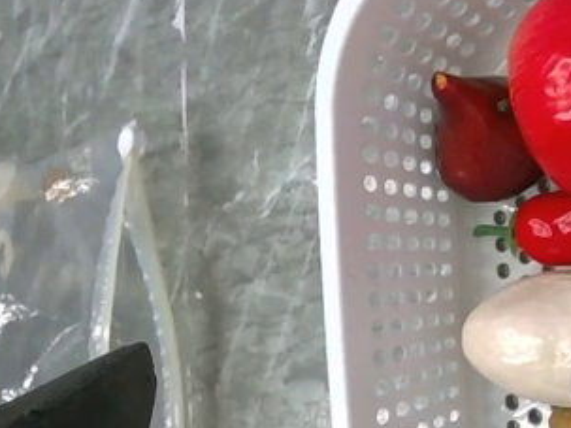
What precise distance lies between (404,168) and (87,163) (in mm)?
204

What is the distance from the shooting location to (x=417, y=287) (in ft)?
1.02

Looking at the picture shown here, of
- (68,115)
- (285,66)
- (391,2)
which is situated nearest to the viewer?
(391,2)

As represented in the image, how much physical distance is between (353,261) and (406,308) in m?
0.04

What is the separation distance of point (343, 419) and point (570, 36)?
0.520 ft

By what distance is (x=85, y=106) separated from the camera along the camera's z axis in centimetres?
50.5

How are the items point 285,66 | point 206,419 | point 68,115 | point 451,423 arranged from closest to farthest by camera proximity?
point 451,423, point 285,66, point 206,419, point 68,115

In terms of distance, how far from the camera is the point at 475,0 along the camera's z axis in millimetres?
295

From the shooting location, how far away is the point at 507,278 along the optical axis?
1.056 ft

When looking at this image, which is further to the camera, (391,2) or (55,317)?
(55,317)

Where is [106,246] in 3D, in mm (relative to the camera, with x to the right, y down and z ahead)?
(-95, 18, 413)

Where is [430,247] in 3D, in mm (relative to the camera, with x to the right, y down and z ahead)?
(64, 15, 321)

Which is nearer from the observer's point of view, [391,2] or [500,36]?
[391,2]

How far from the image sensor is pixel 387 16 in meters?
0.28

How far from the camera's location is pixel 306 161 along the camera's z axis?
1.304 ft

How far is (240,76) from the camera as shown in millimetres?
426

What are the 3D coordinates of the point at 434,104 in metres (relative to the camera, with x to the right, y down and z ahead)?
(0.065, -0.048, 0.323)

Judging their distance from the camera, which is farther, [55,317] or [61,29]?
[61,29]

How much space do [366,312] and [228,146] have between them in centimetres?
17.4

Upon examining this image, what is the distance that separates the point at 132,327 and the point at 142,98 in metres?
0.14

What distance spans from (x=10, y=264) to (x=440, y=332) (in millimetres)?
252

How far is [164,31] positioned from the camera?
462 mm

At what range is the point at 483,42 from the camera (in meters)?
0.32
